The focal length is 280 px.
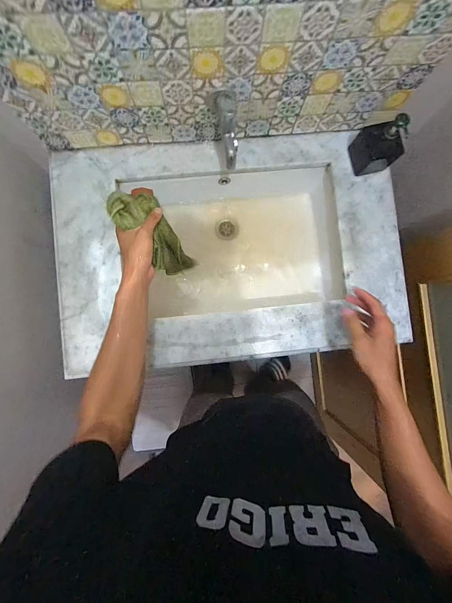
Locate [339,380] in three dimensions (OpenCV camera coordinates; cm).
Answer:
(48.6, 33.7, 121.1)

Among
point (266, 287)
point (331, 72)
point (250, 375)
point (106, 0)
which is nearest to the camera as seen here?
point (106, 0)

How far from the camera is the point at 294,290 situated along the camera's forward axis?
2.323 feet

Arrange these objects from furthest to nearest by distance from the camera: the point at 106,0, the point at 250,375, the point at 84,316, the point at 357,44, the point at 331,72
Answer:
the point at 250,375 → the point at 84,316 → the point at 331,72 → the point at 357,44 → the point at 106,0

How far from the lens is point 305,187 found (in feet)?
2.332

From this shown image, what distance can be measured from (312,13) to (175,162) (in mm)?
324

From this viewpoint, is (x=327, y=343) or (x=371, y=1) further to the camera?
(x=327, y=343)

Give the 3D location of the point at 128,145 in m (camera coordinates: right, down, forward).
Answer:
(-0.200, -0.319, 0.577)

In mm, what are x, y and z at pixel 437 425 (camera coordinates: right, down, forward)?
(470, 275, 628)

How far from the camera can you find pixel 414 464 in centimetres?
37.3

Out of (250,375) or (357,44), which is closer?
(357,44)

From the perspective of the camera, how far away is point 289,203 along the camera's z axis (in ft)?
2.345

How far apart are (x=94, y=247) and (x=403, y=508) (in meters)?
0.656

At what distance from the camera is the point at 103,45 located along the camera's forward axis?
36.9 centimetres

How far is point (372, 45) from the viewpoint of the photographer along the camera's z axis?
40.3cm

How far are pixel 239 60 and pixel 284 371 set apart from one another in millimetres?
1242

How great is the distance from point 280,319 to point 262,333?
4.7 centimetres

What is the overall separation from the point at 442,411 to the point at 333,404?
67.1 centimetres

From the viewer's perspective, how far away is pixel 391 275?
583mm

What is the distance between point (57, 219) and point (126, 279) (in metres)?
0.241

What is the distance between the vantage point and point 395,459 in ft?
1.279

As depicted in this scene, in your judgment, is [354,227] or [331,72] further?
[354,227]

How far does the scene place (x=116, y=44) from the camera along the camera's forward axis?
0.368m
